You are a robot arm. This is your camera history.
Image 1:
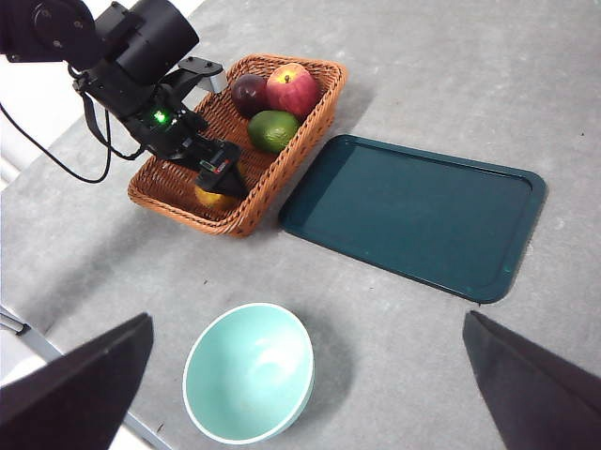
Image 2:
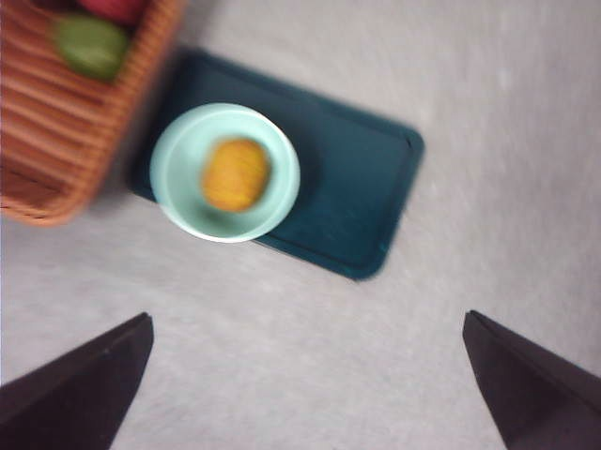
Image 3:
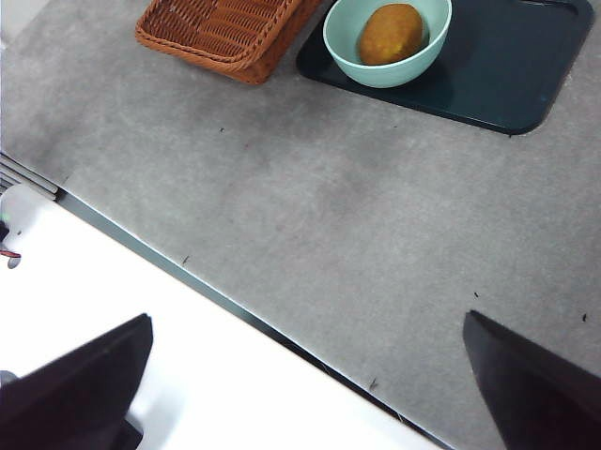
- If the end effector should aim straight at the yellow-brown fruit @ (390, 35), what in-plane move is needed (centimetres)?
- 7.8 cm right, then 9.3 cm up
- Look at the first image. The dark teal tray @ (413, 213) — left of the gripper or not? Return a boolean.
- False
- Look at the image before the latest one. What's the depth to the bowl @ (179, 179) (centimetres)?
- 38.2 cm
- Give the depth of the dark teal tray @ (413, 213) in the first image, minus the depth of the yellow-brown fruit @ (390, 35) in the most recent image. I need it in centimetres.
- 6.4 cm
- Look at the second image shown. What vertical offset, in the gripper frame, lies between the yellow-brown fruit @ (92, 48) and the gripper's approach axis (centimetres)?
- 8.1 cm up
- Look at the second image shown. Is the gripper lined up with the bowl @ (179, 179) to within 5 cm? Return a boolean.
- False
